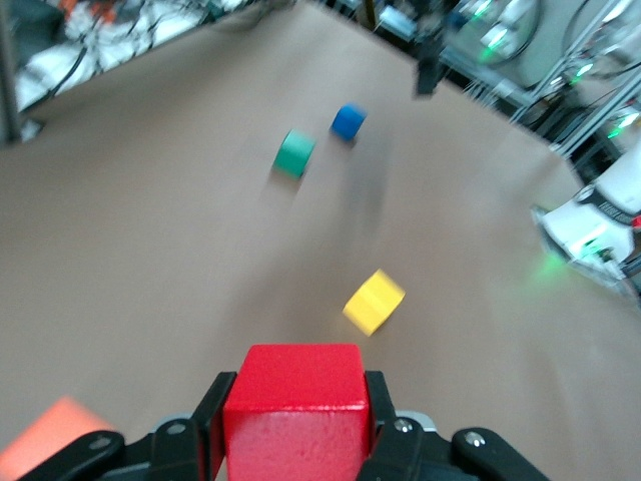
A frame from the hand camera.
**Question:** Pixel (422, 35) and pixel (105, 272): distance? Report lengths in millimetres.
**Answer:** Roughly 464mm.

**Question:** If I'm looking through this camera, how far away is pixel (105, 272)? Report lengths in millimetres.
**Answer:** 417mm.

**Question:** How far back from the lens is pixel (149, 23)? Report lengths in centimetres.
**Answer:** Roughly 77.8cm.

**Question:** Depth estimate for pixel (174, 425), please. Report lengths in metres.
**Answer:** About 0.115m.

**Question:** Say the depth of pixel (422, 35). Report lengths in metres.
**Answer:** Looks like 0.479m.

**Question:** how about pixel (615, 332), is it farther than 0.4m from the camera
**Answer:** Yes.

